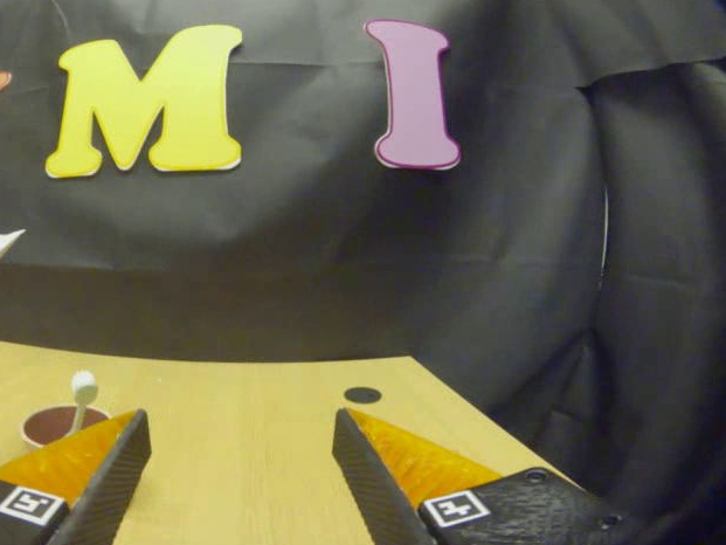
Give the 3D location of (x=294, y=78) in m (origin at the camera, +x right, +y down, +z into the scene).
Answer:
(-0.094, -0.366, 0.541)

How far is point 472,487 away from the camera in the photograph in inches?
3.54

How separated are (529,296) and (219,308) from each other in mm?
577

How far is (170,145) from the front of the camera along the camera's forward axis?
1.656ft

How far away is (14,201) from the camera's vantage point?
0.419m

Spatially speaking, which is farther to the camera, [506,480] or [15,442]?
[15,442]

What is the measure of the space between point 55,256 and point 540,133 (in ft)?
3.077

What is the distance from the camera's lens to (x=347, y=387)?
54.0 centimetres

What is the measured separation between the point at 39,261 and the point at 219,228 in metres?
0.329

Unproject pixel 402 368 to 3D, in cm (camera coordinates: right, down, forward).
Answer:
(7.6, 18.5, 62.6)

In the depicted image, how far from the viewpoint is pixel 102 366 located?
0.476 meters

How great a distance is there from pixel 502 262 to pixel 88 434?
682mm

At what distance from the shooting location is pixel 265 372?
0.565m

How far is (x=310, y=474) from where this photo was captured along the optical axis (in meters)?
0.329

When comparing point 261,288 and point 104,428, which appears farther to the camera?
point 261,288

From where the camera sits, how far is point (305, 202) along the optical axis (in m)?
0.571

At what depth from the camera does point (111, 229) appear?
1.611 ft

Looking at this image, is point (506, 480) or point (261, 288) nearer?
point (506, 480)

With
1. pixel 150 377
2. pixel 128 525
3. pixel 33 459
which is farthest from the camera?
pixel 150 377

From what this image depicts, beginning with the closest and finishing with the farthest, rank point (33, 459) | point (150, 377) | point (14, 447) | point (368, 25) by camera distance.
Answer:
point (33, 459)
point (14, 447)
point (150, 377)
point (368, 25)

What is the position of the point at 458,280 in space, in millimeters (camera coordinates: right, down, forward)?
(176, 17, 664)

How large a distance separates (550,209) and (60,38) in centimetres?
104.2

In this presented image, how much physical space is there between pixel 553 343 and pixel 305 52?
0.800 meters
